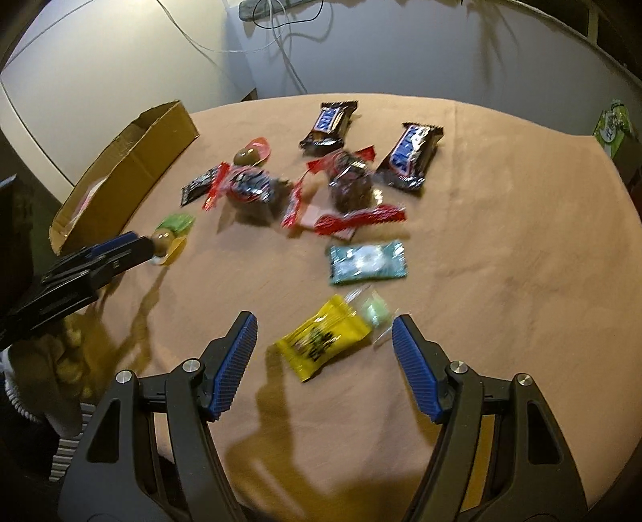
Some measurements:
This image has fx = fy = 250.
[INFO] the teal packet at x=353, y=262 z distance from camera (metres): 0.150
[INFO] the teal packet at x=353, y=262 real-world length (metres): 0.046
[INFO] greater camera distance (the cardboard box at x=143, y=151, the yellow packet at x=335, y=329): cardboard box
